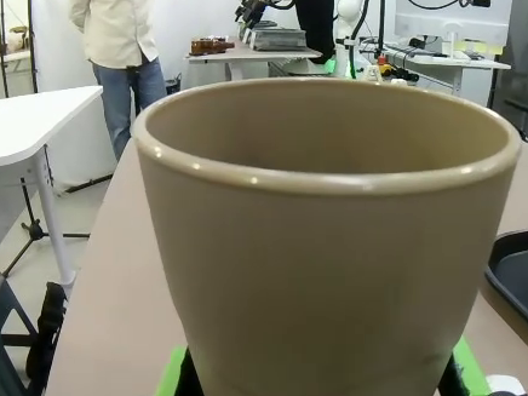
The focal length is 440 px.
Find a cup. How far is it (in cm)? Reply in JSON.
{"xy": [326, 250], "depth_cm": 5.8}
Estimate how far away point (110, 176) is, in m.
2.537
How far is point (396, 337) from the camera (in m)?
0.070
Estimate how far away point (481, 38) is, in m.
2.113
